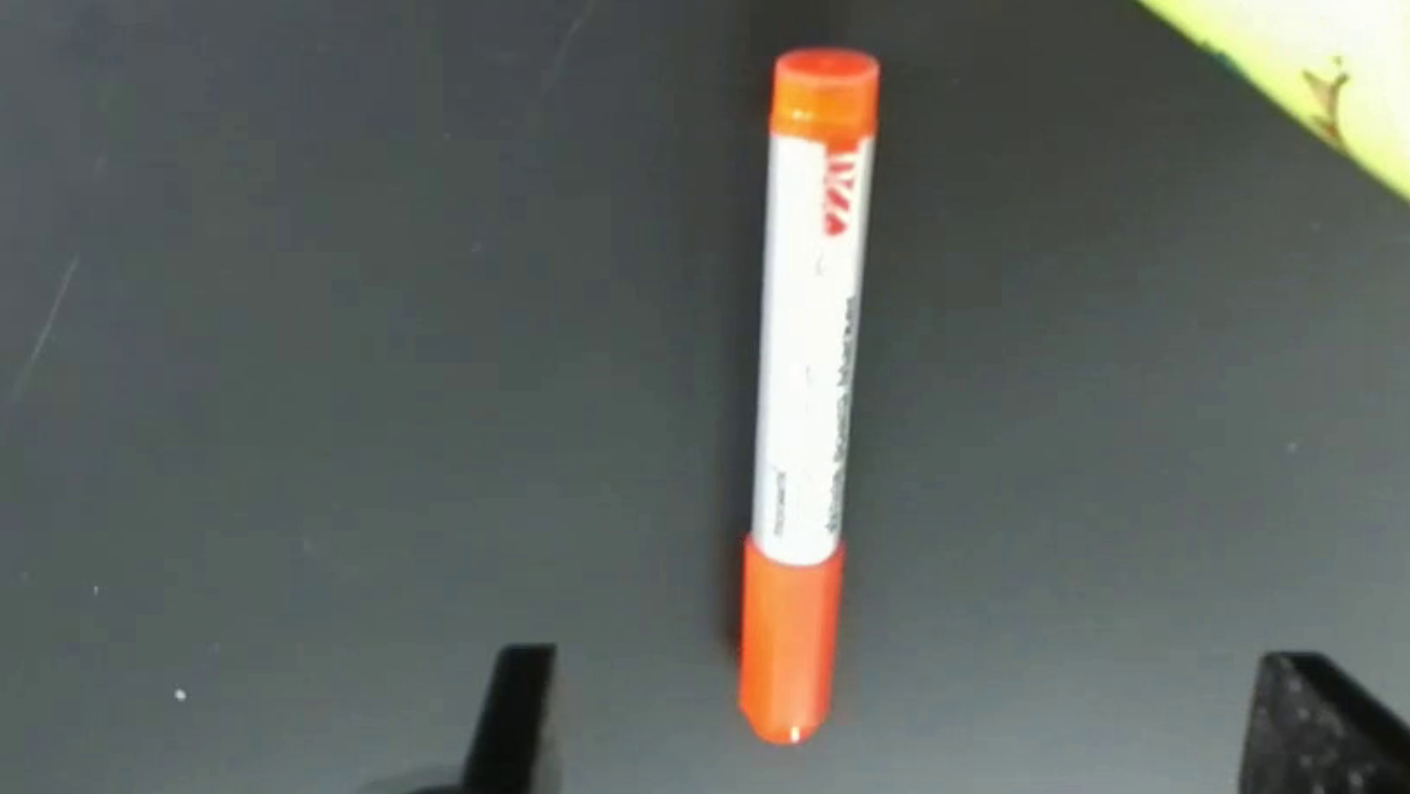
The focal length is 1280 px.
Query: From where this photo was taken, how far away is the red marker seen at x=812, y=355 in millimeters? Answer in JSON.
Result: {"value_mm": 224}
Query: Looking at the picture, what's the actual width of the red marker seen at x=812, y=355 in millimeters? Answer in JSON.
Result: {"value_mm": 17}
